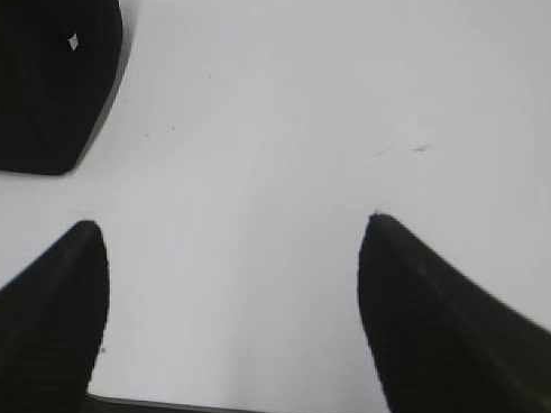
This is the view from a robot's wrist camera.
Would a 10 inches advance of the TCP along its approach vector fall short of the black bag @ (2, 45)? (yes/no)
No.
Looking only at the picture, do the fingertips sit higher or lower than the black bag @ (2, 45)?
Lower.
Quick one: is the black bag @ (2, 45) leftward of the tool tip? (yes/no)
Yes.
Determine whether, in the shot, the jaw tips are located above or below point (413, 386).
Above.
